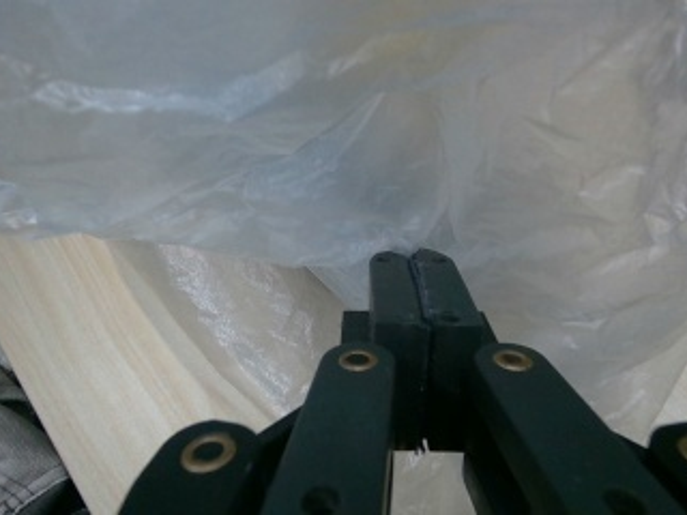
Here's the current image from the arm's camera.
Guess how far the point at 106,417 is from the lens. Use cm. Just the number.
21.3

Report the point-to-point distance between the point at 554,215 and the point at 662,400. Use cm. Just the number.
8.6

Is the point at 200,455 nearer to the point the photo was taken from than the point at 86,301? (yes/no)
Yes.

How far is the point at 662,400 from me, looking through this camera (cm)? Just the number.
17.9

